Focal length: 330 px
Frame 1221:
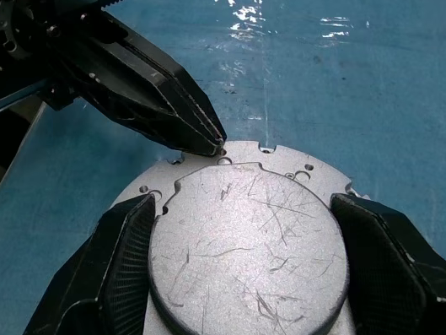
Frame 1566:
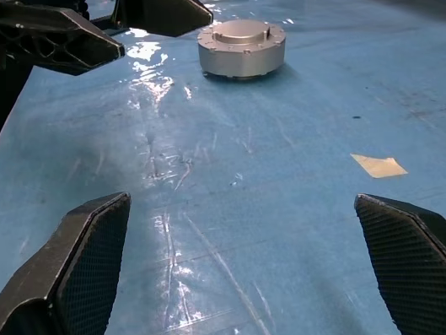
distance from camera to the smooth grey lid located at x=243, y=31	35 cm
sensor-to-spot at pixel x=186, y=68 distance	39 cm
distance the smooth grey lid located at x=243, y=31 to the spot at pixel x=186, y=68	8 cm
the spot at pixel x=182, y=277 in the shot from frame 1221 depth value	8 cm
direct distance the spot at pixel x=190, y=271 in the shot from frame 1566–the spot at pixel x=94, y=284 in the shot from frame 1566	11 cm
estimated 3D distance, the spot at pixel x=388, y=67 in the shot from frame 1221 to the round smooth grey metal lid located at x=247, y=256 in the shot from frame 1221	22 cm
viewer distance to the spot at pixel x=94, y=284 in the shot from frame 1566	7 cm
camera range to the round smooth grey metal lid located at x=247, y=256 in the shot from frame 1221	8 cm
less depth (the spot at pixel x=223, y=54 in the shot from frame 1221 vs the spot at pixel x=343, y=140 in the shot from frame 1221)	The spot at pixel x=343, y=140 in the shot from frame 1221
